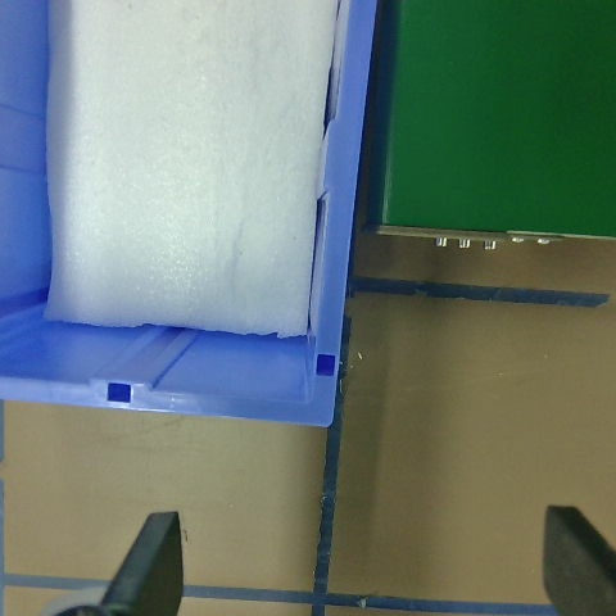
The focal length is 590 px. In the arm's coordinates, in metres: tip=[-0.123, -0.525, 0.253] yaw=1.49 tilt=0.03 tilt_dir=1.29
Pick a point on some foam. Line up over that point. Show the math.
Foam: pixel (186, 103)
Where the gripper would land: (332, 400)
Gap right in the image ≈ -0.080 m
Gap up in the image ≈ 0.161 m
Image right, in the arm's axes = (cos(yaw), sin(yaw)) = (cos(1.49), sin(1.49)) = (0.081, 0.997)
Image up, in the arm's axes = (-sin(yaw), cos(yaw)) = (-0.997, 0.081)
Move = gap right · image right + gap up · image up = -0.080 · (0.081, 0.997) + 0.161 · (-0.997, 0.081) = (-0.167, -0.067) m
Goal = tip + move = (-0.123, -0.525) + (-0.167, -0.067) = (-0.290, -0.592) m
Distance to move = √((-0.167)² + (-0.067)²) = 0.180 m
Already lined up (within 0.02 m)? 0.180 ≥ 0.02, so no
